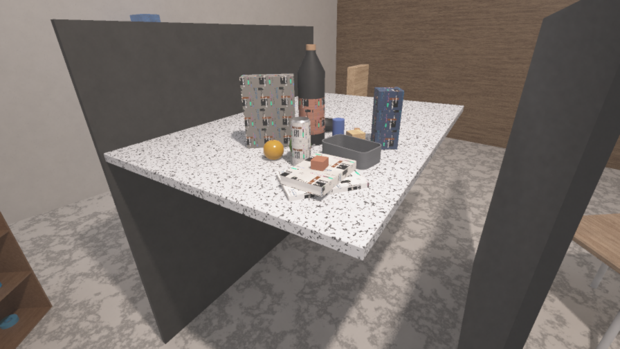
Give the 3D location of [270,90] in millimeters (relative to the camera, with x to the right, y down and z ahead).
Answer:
(-122, -257, 898)

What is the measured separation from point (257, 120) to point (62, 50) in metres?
0.563

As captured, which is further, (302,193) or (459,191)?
(459,191)

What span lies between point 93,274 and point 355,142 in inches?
70.96

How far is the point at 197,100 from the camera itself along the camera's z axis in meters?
1.206

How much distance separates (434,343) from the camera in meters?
1.328

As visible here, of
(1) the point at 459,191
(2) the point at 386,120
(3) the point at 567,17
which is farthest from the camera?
(1) the point at 459,191

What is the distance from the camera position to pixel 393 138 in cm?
92.4

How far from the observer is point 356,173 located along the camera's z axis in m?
0.752

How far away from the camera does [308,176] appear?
682mm

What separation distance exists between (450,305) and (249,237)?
1.132 metres

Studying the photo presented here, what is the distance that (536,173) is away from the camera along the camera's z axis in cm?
51.2

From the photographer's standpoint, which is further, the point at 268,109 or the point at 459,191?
the point at 459,191

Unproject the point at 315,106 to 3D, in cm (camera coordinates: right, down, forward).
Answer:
(1.9, -21.6, 92.9)

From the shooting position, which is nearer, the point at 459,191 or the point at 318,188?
the point at 318,188

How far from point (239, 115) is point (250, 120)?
0.488 m

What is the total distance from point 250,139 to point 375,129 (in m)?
0.402

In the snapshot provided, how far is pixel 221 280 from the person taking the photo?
5.168 ft

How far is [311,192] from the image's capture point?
25.96 inches

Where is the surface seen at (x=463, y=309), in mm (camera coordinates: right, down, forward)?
(781, 683, 1488)

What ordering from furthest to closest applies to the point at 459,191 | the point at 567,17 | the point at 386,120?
1. the point at 459,191
2. the point at 386,120
3. the point at 567,17

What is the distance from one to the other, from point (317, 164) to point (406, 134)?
51.8cm

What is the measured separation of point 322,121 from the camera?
964 mm
